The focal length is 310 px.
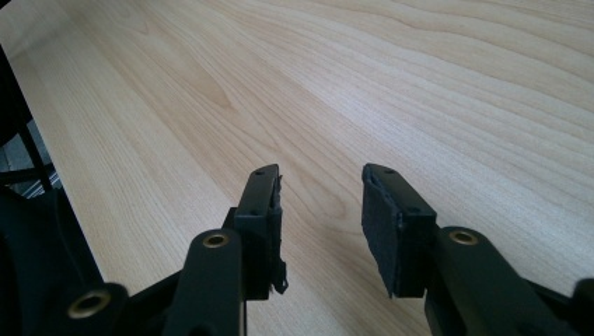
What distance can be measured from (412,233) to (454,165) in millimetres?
83

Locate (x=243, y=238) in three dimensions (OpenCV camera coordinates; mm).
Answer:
(-13, 17, 73)

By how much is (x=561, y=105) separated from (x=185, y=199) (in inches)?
7.56

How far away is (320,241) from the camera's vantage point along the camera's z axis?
141 millimetres

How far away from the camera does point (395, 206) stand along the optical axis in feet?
0.242

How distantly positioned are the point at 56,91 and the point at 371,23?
28.2 centimetres

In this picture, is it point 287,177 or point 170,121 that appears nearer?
point 287,177

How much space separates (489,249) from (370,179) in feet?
0.119

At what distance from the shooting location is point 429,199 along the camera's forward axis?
0.443 ft

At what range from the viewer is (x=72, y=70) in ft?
0.936

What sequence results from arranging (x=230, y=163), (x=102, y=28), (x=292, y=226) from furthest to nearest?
(x=102, y=28), (x=230, y=163), (x=292, y=226)

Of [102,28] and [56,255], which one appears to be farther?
[102,28]

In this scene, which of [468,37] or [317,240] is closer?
[317,240]

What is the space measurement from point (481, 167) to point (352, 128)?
6.3 cm

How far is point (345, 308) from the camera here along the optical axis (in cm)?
12.6

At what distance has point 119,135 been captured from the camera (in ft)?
0.722

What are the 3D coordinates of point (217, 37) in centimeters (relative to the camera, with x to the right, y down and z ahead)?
(-6.1, -10.2, 23.6)

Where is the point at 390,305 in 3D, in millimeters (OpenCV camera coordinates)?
(37, 55, 121)

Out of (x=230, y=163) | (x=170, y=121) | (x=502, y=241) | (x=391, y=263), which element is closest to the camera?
(x=391, y=263)

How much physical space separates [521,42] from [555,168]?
70 mm

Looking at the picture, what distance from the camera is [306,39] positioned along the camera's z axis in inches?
7.99

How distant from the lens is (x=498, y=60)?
0.503 ft

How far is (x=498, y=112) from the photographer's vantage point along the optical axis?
0.142 meters
